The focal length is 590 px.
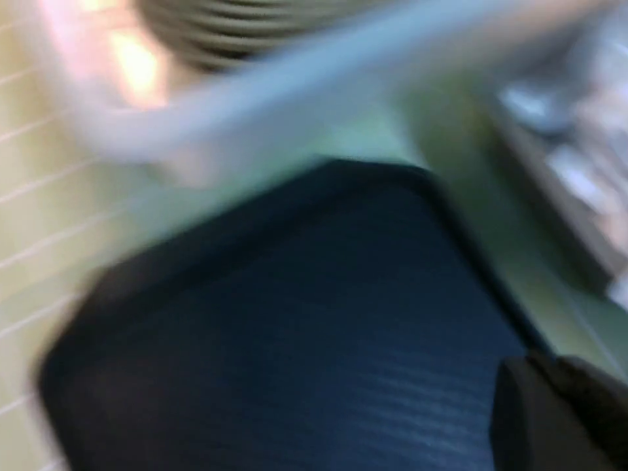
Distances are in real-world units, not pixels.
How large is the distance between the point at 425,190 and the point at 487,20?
0.12 meters

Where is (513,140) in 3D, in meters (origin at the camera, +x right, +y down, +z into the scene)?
(0.124, -0.058, 0.366)

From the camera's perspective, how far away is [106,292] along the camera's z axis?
387mm

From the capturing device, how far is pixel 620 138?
0.38 m

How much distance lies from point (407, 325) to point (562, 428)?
0.33m

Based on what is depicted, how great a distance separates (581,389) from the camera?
0.10 meters

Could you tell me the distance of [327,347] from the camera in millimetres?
408

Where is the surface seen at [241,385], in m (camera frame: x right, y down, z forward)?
(-0.049, 0.101, 0.399)

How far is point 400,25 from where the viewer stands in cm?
33.2

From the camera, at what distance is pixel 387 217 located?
0.44 metres

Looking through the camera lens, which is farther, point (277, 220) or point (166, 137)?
point (277, 220)

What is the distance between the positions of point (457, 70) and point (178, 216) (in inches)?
9.93

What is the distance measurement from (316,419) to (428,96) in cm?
26.5

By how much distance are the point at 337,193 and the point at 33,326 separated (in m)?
0.23

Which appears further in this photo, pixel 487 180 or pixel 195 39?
pixel 487 180

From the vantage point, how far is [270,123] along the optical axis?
40.6cm

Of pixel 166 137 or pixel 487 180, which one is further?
pixel 487 180

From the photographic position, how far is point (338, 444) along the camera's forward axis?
0.39 m

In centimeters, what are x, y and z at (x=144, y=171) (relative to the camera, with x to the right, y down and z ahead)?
(-12.6, -4.8, 44.8)

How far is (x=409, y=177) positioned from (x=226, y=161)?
0.14 meters

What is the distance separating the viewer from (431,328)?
0.41 m
